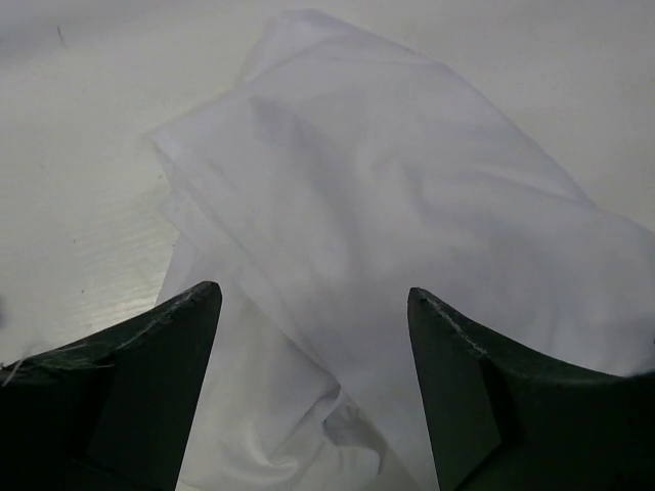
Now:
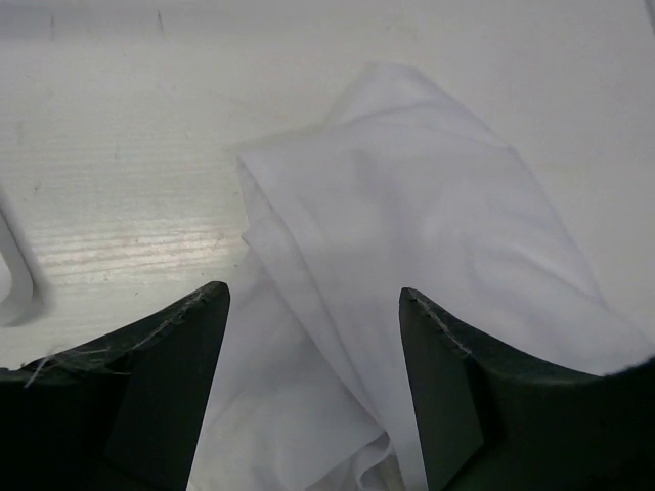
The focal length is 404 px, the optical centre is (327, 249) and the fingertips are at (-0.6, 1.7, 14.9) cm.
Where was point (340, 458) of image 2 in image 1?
[299, 416]
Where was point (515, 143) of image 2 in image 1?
[440, 58]
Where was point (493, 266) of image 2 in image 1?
[444, 190]
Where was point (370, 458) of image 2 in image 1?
[325, 408]
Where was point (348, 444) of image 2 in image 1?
[303, 400]
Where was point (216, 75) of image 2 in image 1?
[120, 70]
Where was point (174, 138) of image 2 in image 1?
[92, 138]
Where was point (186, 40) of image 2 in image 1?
[87, 46]
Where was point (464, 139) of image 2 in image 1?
[381, 66]
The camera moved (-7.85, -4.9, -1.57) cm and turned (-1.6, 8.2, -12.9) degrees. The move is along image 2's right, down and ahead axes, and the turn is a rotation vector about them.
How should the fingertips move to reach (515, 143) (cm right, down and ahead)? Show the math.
Same point in image 1: (440, 58)
Lens distortion: small
Corrected for the turn = (440, 58) rotated by (1.6, -8.2, 12.9) degrees = (421, 74)
Shift in x = 421 − 515 = -94 px
Pixels from centre = 421 − 327 = 94 px
Depth = (focal length × move right − pixels from centre × move ahead) / shift = (404 × (-7.85) − 94 × (-1.57)) / (-94) = (-3171.4 − (-147.58)) / (-94) = -3023.82 / (-94) = 32.2 cm
Right of the camera ≈ 15.1 cm
Down from the camera ≈ -8.5 cm
From the fingertips = (right, down, depth) − fingertips = (15.1, -8.5, 32.2) − (-0.6, 1.7, 14.9) = (15.7, -10.2, 17.3) cm
Between the fingers? no
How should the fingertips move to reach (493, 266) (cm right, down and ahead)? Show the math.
Same point in image 1: (444, 190)
Lens distortion: small
Corrected for the turn = (444, 190) rotated by (1.6, -8.2, 12.9) degrees = (395, 201)
Shift in x = 395 − 493 = -98 px
Pixels from centre = 395 − 327 = 68 px
Depth = (focal length × move right − pixels from centre × move ahead) / shift = (404 × (-7.85) − 68 × (-1.57)) / (-98) = (-3171.4 − (-106.76)) / (-98) = -3064.64 / (-98) = 31.3 cm
Right of the camera = (x − centre x) × depth / focal length = (493 − 327) × 31.3 / 404 = 12.9 cm
Down from the camera = (y − centre y) × depth / focal length = (266 − 249) × 31.3 / 404 = 1.3 cm
From the fingertips = (right, down, depth) − fingertips = (12.9, 1.3, 31.3) − (-0.6, 1.7, 14.9) = (13.5, -0.4, 16.4) cm
Between the fingers? no
